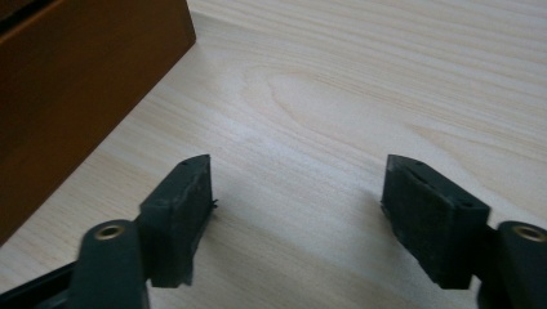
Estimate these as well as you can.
Which of the two, the spot at pixel <44, 191> or the spot at pixel <423, 234>, is further from the camera?
Answer:
spot at pixel <44, 191>
depth from camera for the spot at pixel <481, 260>
(in inches) Digits only.
Answer:
2.5
Based on this photo, what's the distance between the spot at pixel <44, 191> and the spot at pixel <186, 237>? (in inches) Digits only.
Answer:
3.0
